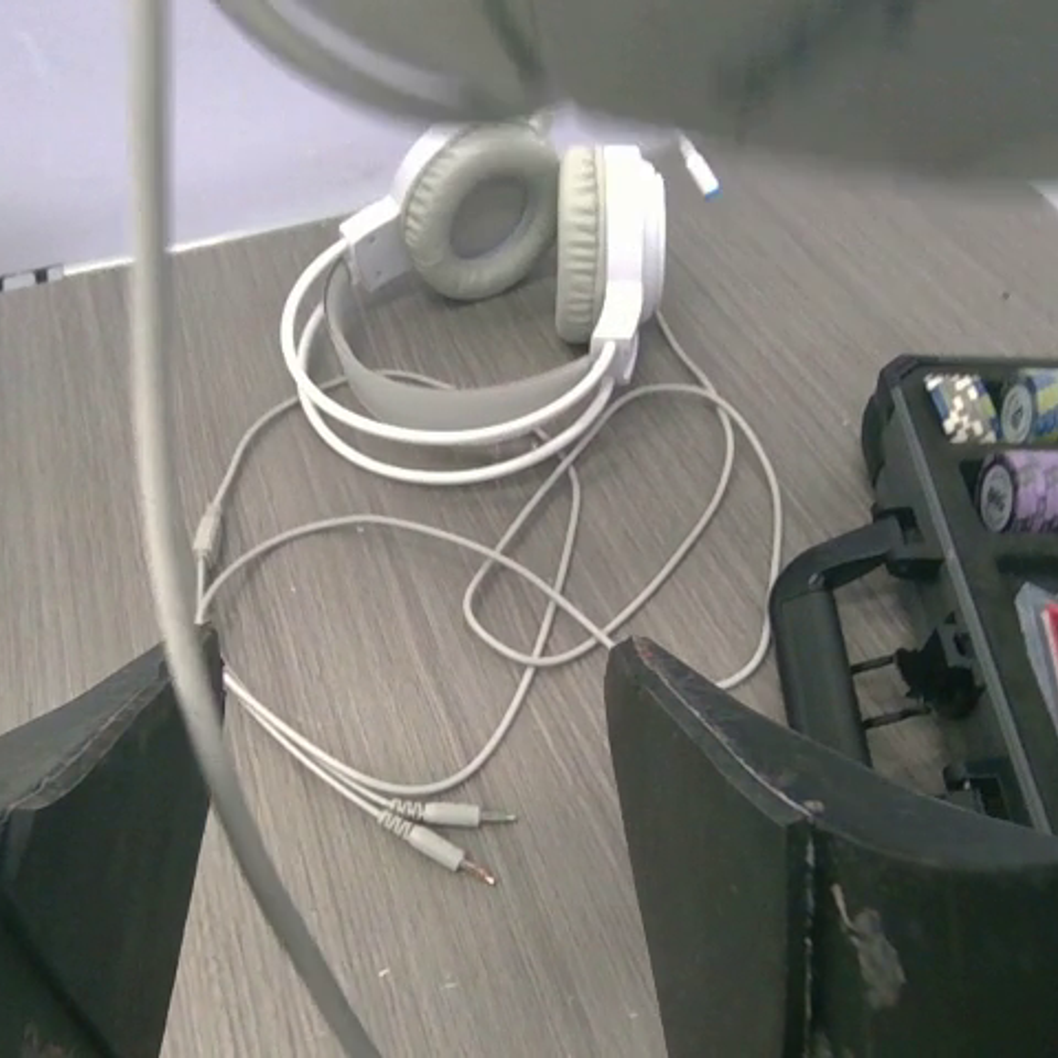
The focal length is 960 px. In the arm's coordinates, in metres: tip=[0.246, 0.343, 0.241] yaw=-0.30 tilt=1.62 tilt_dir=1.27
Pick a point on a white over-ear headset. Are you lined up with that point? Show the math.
White over-ear headset: at (477, 210)
Where the gripper would land, going straight down: (429, 1054)
Gap right in the picture: about 0.028 m
Gap up in the picture: about 0.411 m
Picture right, in the arm's axes = (cos(yaw), sin(yaw)) = (cos(-0.30), sin(-0.30)) = (0.955, -0.296)
Picture up, in the arm's axes = (-sin(yaw), cos(yaw)) = (0.296, 0.955)
Move = gap right * picture right + gap up * picture up = 0.028 * (0.955, -0.296) + 0.411 * (0.296, 0.955) = (0.148, 0.384) m
New position = tip + move = (0.246, 0.343) + (0.148, 0.384) = (0.394, 0.727) m
Distance to move = sqrt(0.148^2 + 0.384^2) = 0.412 m
Lined up (within 0.02 m)? 0.412 >= 0.02, so no
